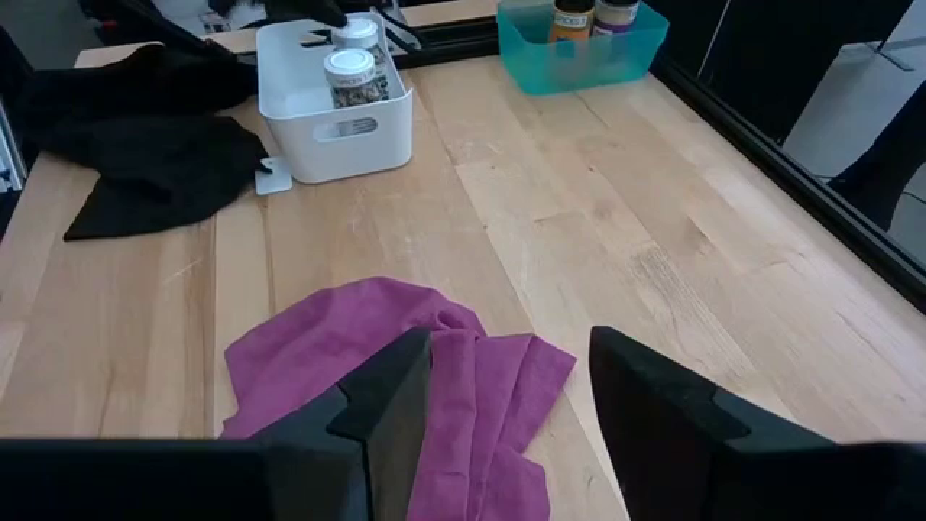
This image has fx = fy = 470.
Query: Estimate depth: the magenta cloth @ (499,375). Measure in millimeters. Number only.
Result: 306
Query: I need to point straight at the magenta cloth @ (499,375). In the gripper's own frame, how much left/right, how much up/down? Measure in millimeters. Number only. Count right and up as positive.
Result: (10, -120)
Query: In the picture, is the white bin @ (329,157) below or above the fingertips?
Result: above
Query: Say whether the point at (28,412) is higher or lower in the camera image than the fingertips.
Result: lower
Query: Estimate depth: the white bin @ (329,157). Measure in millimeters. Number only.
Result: 448
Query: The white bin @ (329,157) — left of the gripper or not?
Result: yes
